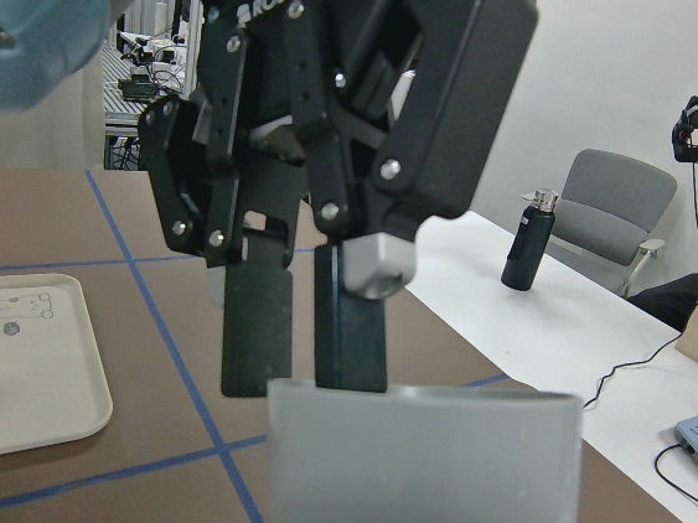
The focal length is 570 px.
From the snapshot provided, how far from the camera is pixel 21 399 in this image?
0.566 m

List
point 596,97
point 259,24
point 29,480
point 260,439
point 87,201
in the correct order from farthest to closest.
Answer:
point 596,97
point 87,201
point 260,439
point 29,480
point 259,24

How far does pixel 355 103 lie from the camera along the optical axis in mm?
167

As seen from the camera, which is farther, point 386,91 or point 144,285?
point 144,285

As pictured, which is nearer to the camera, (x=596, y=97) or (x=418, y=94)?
(x=418, y=94)

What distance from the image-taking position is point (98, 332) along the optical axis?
687 millimetres

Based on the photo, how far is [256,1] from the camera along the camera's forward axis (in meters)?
0.192

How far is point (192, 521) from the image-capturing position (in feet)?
1.579

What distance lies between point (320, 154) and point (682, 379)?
1.126 m

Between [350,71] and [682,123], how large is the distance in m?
1.218

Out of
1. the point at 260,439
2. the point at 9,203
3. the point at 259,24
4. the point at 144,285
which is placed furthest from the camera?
the point at 9,203

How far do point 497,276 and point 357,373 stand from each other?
1221mm

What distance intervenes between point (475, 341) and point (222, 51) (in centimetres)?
91.7

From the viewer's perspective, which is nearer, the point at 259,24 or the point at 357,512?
the point at 357,512

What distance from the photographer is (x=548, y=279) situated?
54.29 inches

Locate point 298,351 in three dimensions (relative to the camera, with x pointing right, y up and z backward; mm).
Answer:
(-64, -114, -730)

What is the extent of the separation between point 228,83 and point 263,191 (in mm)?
38

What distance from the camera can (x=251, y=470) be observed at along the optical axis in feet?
1.779

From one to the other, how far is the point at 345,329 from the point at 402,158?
48 millimetres

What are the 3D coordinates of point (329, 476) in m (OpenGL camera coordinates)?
(-0.005, -0.052, -0.139)

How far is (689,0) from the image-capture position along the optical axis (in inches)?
87.99

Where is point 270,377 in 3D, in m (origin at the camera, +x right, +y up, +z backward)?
(-0.027, -0.040, -0.200)

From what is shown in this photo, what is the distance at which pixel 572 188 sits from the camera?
258.2cm
